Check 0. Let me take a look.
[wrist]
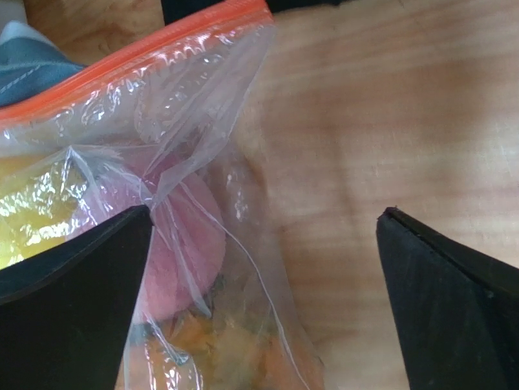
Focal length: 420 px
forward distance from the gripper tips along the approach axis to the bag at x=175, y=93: 0.052 metres.
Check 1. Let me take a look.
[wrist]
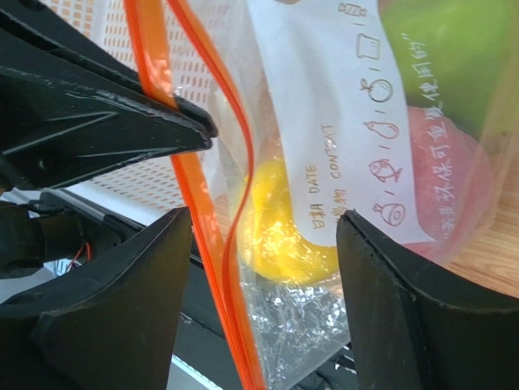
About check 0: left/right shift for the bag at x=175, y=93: Left by 0.036 metres.
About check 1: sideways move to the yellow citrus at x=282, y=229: Right by 0.010 metres.
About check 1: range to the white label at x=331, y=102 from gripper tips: 0.054 metres.
